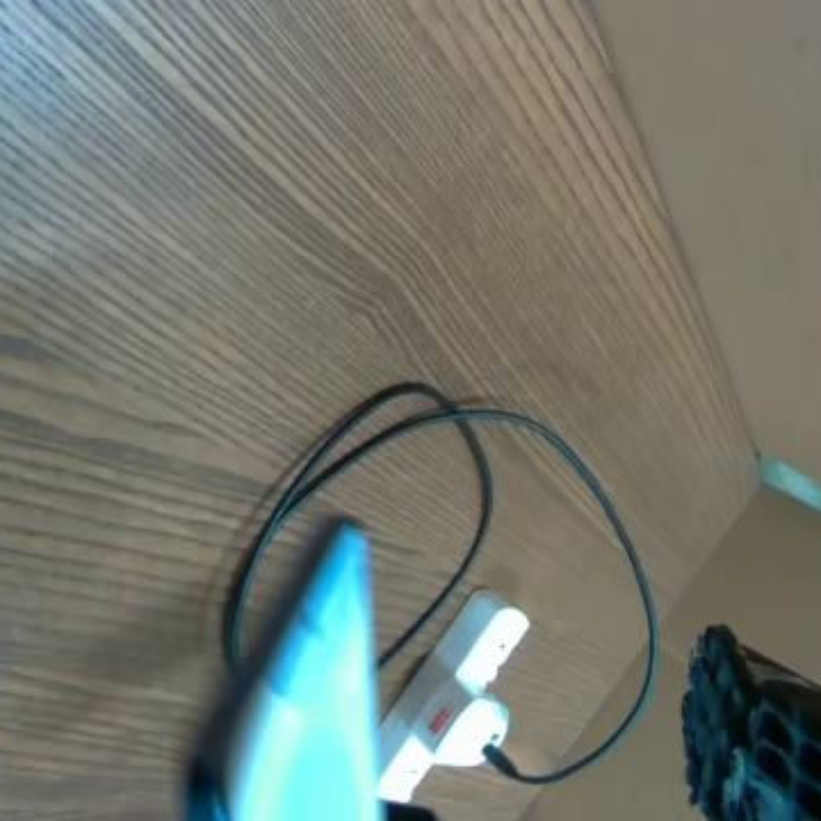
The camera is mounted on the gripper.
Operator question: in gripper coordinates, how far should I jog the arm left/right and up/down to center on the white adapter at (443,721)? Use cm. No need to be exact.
6 centimeters to the right / 31 centimeters down.
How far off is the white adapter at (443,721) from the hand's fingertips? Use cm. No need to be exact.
Roughly 42 centimeters.
